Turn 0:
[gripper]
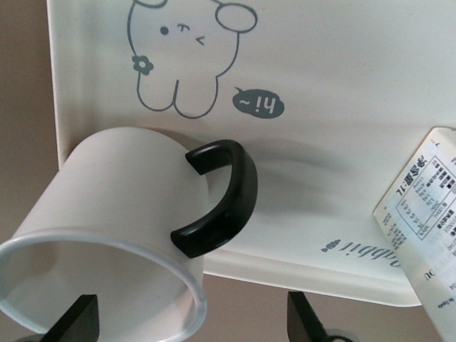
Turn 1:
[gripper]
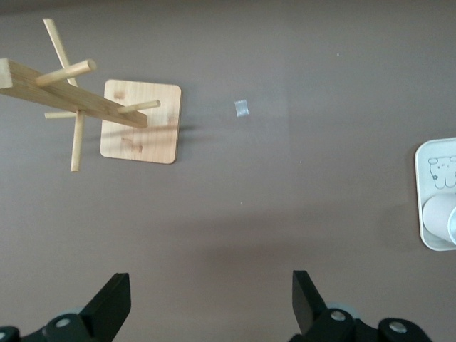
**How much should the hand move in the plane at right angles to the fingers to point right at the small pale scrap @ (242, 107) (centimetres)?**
The alignment correction needed for the small pale scrap @ (242, 107) in the tool frame is 3.4 cm to the right and 16.2 cm up.

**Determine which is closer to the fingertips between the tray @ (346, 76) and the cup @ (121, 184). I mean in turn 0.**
Out of the tray @ (346, 76) and the cup @ (121, 184), the TCP is closer to the cup.

